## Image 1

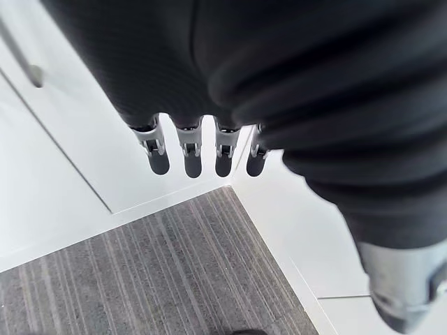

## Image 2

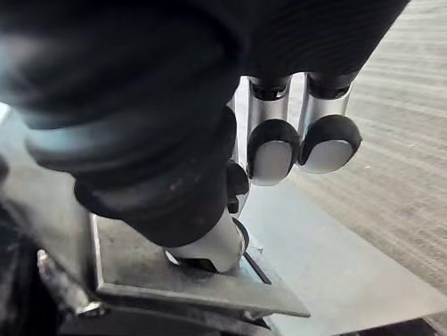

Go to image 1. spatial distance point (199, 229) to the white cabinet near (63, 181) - 38.2 centimetres.
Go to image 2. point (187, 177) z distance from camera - 6.4 centimetres.
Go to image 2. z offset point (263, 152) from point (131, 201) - 6.7 centimetres.
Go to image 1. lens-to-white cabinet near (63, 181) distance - 39.3 centimetres.
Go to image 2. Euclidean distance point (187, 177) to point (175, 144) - 0.9 centimetres.
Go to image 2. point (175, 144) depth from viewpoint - 6.1 centimetres.
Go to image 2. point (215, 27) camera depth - 6.2 centimetres.
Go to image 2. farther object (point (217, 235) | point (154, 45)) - Point (217, 235).
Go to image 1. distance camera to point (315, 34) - 4.8 centimetres.
